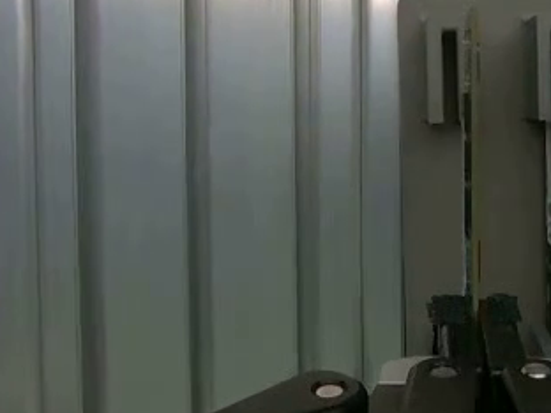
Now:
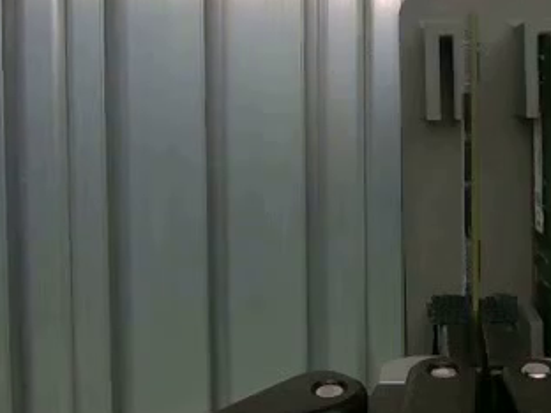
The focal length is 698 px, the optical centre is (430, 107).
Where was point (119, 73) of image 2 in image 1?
[91, 71]
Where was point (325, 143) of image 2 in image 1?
[317, 149]
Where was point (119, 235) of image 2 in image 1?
[91, 249]
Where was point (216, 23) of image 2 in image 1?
[197, 17]
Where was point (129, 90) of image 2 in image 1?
[102, 91]
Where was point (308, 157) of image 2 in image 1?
[298, 164]
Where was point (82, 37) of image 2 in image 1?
[50, 33]
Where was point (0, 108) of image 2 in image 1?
out of view
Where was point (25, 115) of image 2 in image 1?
out of view
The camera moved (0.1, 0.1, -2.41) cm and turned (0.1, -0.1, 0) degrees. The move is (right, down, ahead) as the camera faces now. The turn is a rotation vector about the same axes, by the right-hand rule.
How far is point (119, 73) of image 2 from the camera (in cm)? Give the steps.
Same point in image 1: (91, 71)
Lens distortion: small
Corrected for the turn = (91, 71) rotated by (-0.1, 0.1, 0) degrees = (93, 72)
Shift in x = 93 - 119 = -26 px
Pixels from centre = 93 - 430 = -337 px
Depth = (focal length × move right - pixels from centre × move ahead) / shift = (698 × 0.1 - (-337) × (-2.41)) / (-26) = (69.8 - 812.17) / (-26) = -742.37 / (-26) = 28.6 cm
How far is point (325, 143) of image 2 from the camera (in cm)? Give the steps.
Same point in image 1: (317, 149)
Lens distortion: small
Corrected for the turn = (317, 149) rotated by (-0.1, 0.1, 0) degrees = (318, 150)
Shift in x = 318 - 325 = -7 px, too small to triangulate
Depth by eye ≈ 27.9 cm
